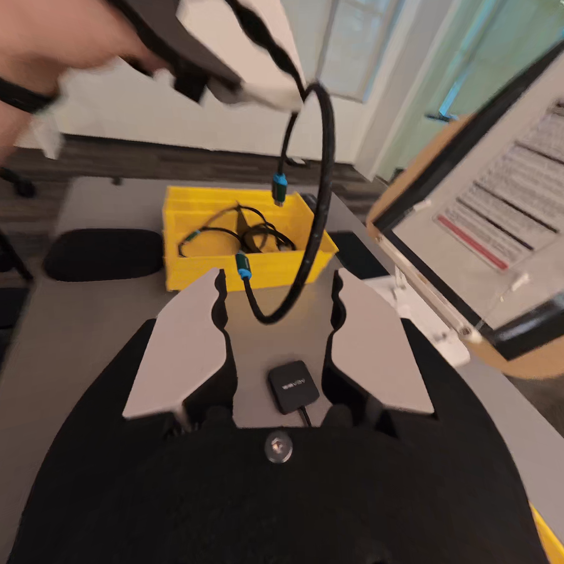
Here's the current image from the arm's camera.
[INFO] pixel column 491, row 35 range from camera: 2.951 m
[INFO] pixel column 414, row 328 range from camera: 0.086 m
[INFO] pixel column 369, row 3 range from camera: 2.300 m
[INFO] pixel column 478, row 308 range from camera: 0.311 m
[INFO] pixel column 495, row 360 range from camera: 0.295 m
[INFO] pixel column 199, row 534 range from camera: 0.039 m
